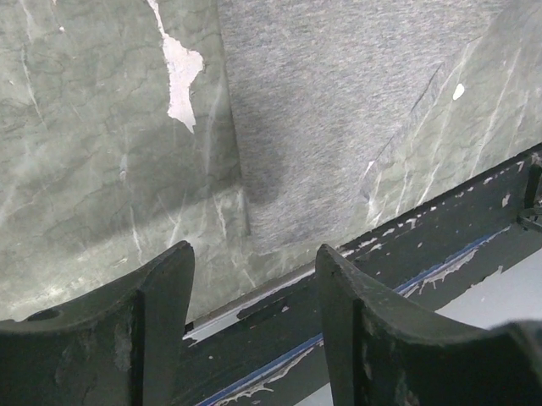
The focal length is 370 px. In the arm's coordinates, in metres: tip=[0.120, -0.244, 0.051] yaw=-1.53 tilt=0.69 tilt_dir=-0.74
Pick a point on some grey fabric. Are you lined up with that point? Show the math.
Grey fabric: at (335, 63)
Spot straight below the gripper: (214, 210)
Offset right in the image ≈ 0.066 m
Offset up in the image ≈ 0.068 m
Image right, in the arm's axes = (cos(yaw), sin(yaw)) = (cos(-1.53), sin(-1.53)) = (0.041, -0.999)
Image up, in the arm's axes = (-sin(yaw), cos(yaw)) = (0.999, 0.041)
Move = offset right × image right + offset up × image up = 0.066 × (0.041, -0.999) + 0.068 × (0.999, 0.041) = (0.071, -0.063) m
New position = tip + move = (0.120, -0.244) + (0.071, -0.063) = (0.191, -0.307) m
Length of the move = √(0.071² + (-0.063)²) = 0.095 m
Lined up (within 0.02 m)? 0.095 ≥ 0.02, so no
